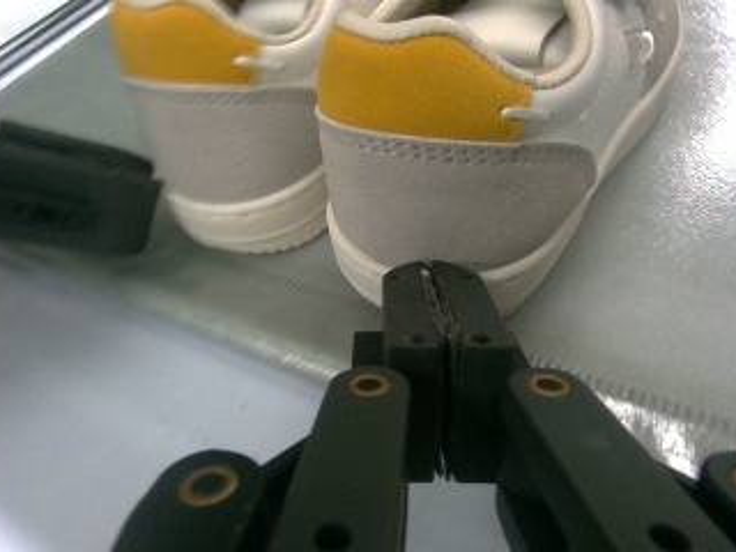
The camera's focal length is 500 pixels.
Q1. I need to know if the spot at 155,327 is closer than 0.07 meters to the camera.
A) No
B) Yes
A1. A

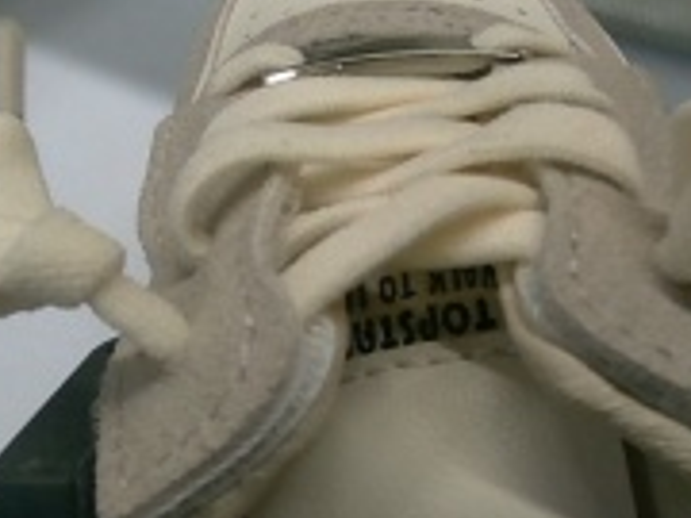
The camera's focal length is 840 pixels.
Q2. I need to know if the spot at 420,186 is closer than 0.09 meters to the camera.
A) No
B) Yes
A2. B

